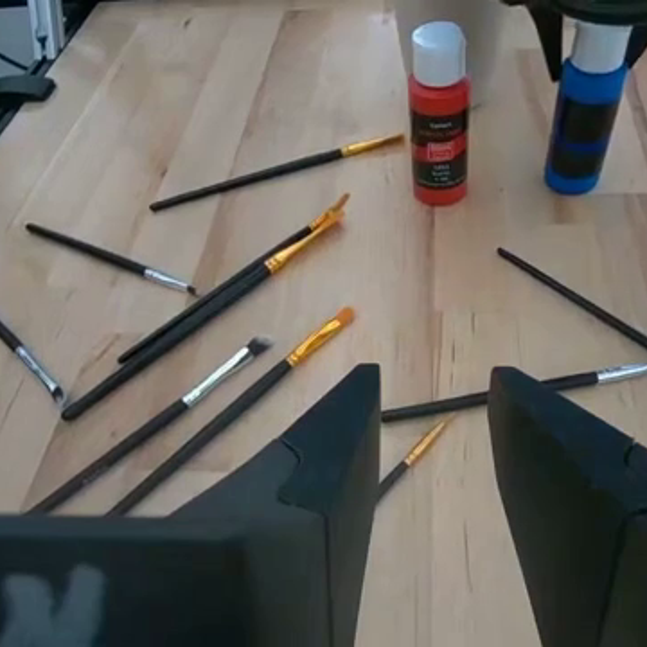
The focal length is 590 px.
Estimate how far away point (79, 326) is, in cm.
32.1
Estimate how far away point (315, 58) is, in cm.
47.5
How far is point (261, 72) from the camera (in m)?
0.468
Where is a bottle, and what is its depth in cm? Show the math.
Location: (439, 83)
Endpoints: (410, 114), (468, 114)
Apparent size = 468 − 410 = 58 px
Physical size ≈ 3.1 cm
Depth = focal length × physical size ÷ apparent size = 590 × 3.1 ÷ 58 = 31.5 cm
